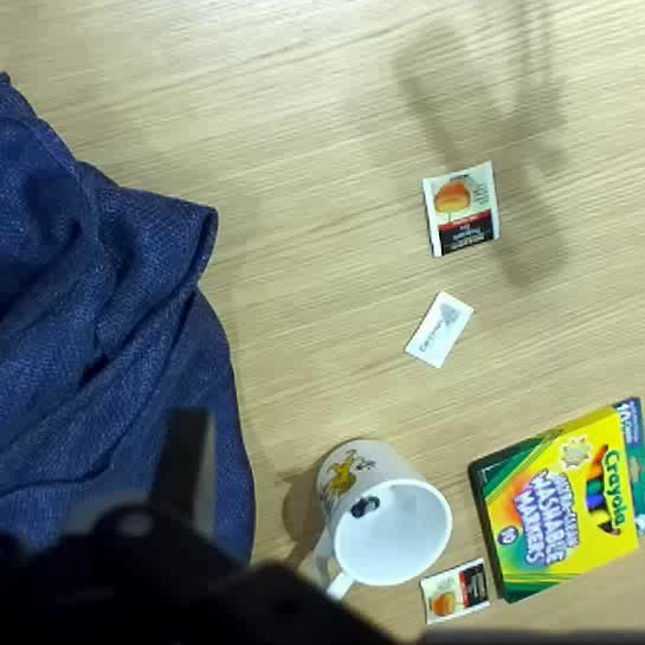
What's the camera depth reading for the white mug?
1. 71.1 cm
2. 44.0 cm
1. 71.1 cm
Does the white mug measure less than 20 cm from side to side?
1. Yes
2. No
1. Yes
